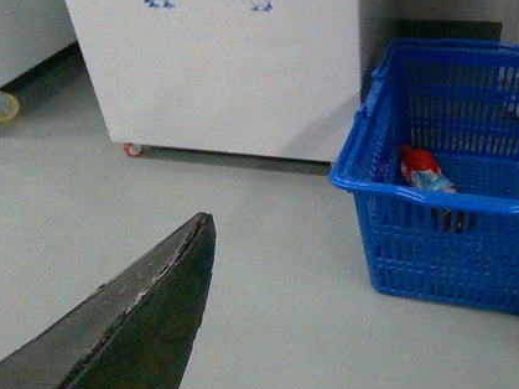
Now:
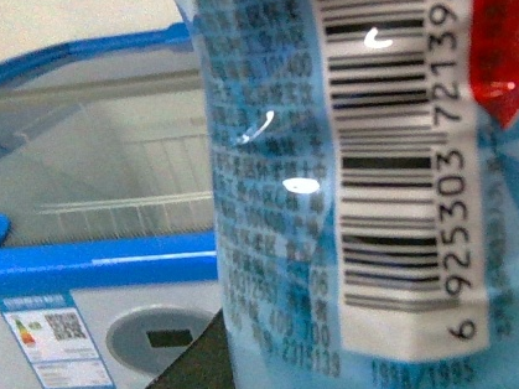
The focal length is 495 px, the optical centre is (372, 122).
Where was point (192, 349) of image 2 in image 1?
on the gripper
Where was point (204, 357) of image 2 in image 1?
on the gripper
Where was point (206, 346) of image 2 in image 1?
on the gripper
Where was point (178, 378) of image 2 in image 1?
on the gripper
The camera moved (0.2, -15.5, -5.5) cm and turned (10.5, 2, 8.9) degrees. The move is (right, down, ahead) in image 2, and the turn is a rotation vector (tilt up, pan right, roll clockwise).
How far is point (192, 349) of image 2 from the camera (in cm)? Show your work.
Match in image 1: it moves with the camera, so can't triangulate
Depth by eye ≈ 6.4 cm
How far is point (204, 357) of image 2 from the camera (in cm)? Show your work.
Match in image 1: it moves with the camera, so can't triangulate
Depth by eye ≈ 6.3 cm
